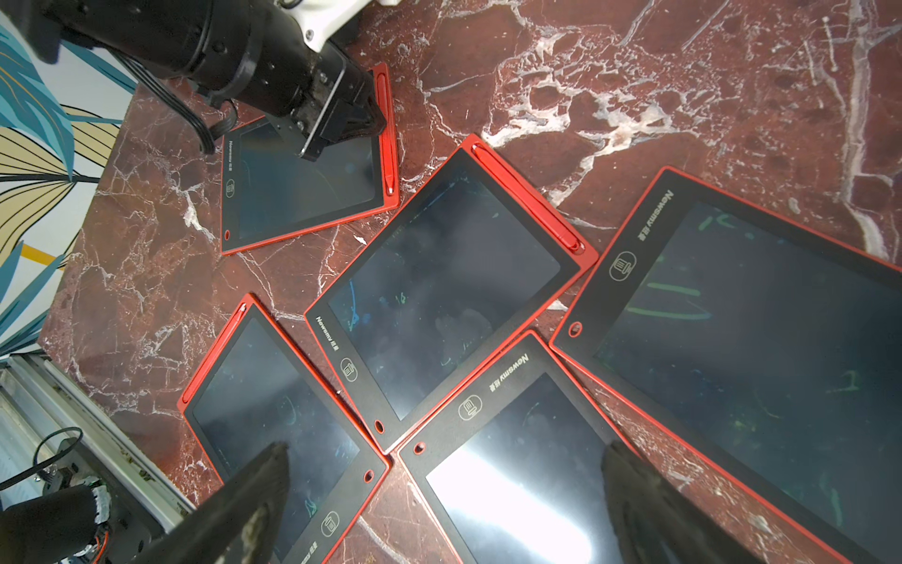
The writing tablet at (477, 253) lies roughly 178 mm from the fingertips.
